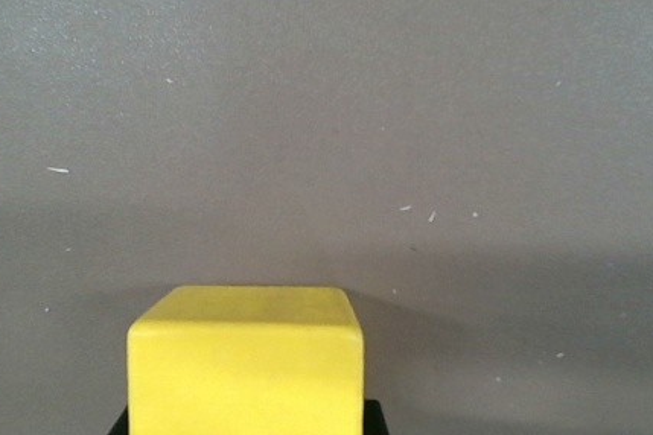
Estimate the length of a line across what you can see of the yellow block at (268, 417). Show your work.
True span ~ 4.9 cm
Opposite edges: (130, 417), (361, 417)
Span in the image = 361 - 130 = 231 px
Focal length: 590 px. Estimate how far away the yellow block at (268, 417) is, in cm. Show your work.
Distance from the camera = focal length * true span / span in the image = 590 * 4.9 / 231 = 12.5 cm
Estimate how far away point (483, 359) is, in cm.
16.9
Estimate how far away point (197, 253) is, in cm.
17.3
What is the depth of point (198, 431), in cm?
12.4
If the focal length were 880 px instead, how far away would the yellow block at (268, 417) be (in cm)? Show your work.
Distance from the camera = focal length * true span / span in the image = 880 * 4.9 / 231 = 18.7 cm
